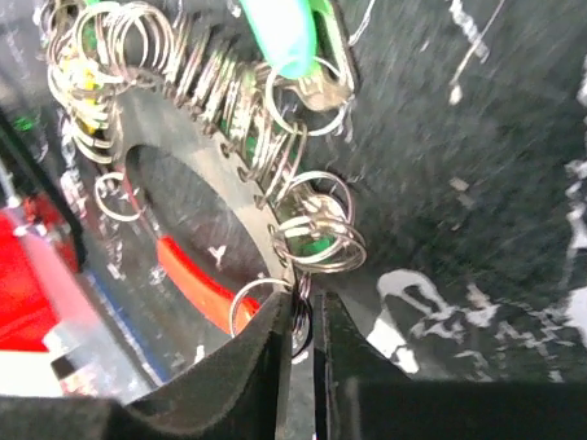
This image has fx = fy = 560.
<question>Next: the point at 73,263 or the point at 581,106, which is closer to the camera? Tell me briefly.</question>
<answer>The point at 581,106 sits closer.</answer>
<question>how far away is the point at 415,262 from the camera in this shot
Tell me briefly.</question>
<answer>Roughly 5.0 inches from the viewpoint.</answer>
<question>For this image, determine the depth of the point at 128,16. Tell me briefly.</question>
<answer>It's 6.9 inches away.</answer>
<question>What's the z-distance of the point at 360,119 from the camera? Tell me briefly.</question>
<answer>Depth: 4.8 inches.</answer>
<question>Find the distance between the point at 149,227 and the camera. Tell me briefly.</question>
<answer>It's about 10.3 inches away.</answer>
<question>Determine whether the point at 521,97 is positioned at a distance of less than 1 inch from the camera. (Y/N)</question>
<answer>N</answer>
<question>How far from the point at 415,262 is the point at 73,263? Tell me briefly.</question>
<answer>Just about 14.0 inches.</answer>
